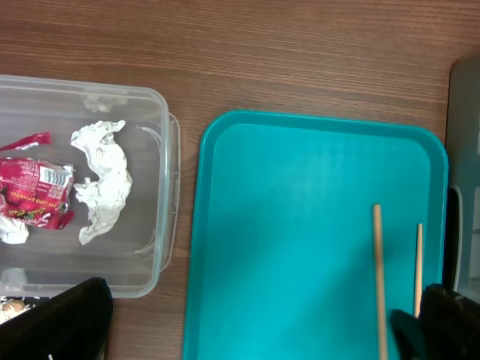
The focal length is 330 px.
the red shiny snack wrapper left/right from fingers:
26.5 centimeters left
gripper approach offset of the bare teal tray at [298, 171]:
29.3 centimeters
the red shiny snack wrapper ahead of fingertips along the gripper's axis:
23.8 centimeters
the bare teal tray horizontal side vs hand:
right
